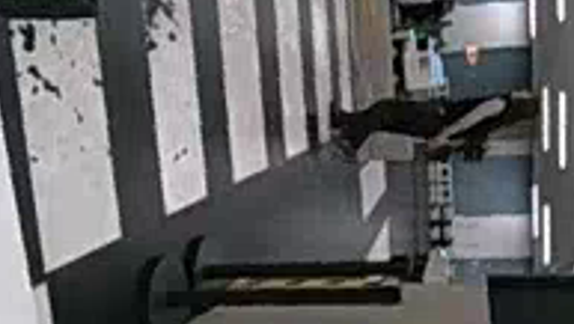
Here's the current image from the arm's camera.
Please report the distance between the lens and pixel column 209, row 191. 2881 mm
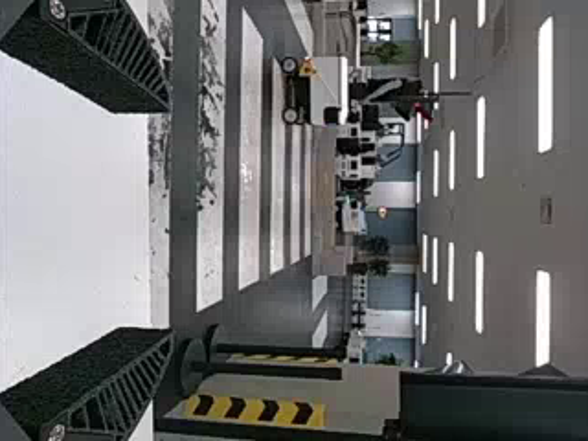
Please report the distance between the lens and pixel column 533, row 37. 4025 mm
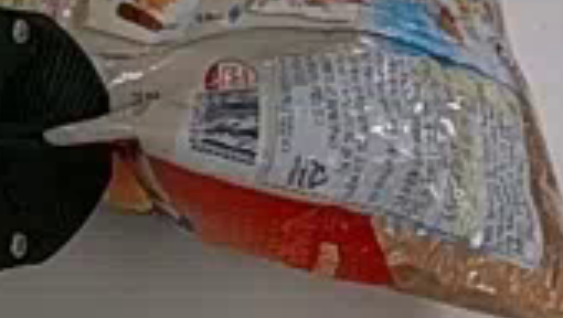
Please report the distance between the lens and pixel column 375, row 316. 249 mm
